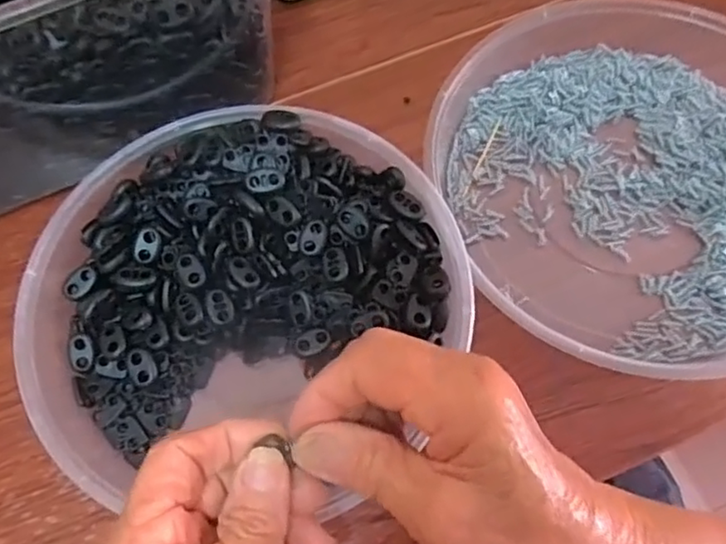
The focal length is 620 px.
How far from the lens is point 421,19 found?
44.2 centimetres

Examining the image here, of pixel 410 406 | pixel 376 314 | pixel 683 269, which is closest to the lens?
pixel 410 406

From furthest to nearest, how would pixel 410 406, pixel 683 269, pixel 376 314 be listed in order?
pixel 683 269, pixel 376 314, pixel 410 406

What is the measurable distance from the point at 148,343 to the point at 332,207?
12.2cm

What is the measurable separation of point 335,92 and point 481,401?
0.285 metres

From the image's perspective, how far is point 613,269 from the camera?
1.160 feet

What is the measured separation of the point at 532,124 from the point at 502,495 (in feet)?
0.855

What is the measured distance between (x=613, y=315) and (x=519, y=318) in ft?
0.216

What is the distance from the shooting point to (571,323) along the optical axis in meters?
0.343

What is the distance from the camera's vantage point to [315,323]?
0.329 meters

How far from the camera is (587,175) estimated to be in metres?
0.376

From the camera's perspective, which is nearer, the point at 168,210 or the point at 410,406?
the point at 410,406

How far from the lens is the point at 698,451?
2.651ft

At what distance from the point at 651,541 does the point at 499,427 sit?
0.231 feet

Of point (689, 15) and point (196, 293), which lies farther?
point (689, 15)

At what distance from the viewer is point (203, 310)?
325mm

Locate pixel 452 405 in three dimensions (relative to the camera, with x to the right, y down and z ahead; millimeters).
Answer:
(28, 42, 194)

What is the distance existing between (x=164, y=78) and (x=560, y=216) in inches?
9.42

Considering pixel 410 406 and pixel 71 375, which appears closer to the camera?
pixel 410 406

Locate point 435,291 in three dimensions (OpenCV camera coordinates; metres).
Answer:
(0.037, 0.010, 0.317)

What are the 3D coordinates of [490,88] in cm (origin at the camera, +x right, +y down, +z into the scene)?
(8.1, -11.7, 39.7)

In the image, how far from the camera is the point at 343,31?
0.434m

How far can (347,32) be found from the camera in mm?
434
